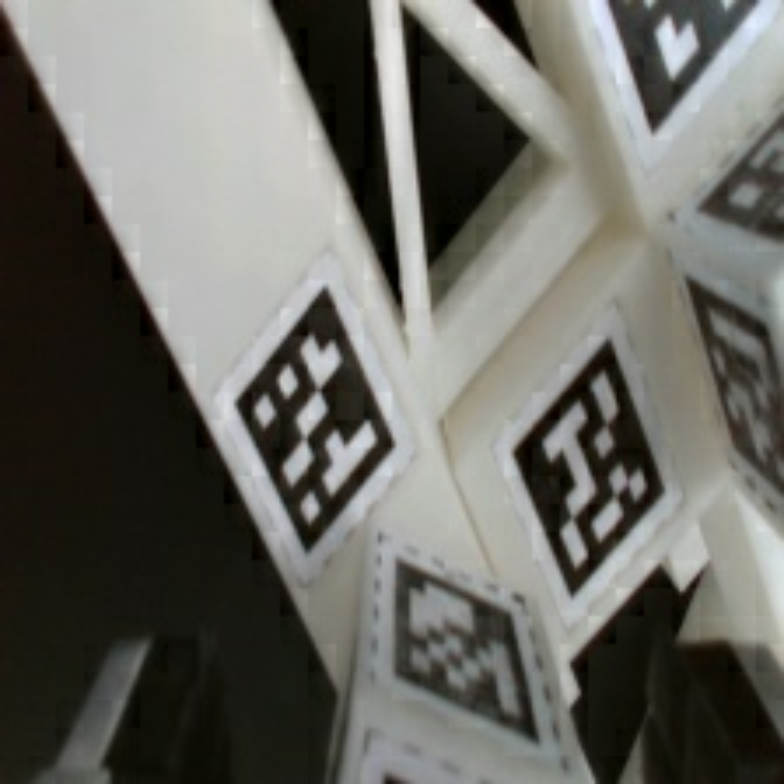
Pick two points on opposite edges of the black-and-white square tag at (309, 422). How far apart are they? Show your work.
Real size ~ 2.7 cm
Edge pixels: (243, 452), (390, 387)
Size in the image = sqrt((390 - 243)**2 + (452 - 387)**2) = 161 px
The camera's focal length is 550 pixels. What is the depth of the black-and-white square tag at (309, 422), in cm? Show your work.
Depth = focal length * real size / size in the image = 550 * 2.7 / 161 = 9.2 cm
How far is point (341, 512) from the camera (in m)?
0.10
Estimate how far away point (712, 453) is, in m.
0.10
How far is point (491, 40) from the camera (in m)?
0.10
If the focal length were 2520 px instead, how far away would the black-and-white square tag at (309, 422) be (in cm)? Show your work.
Depth = focal length * real size / size in the image = 2520 * 2.7 / 161 = 42.3 cm
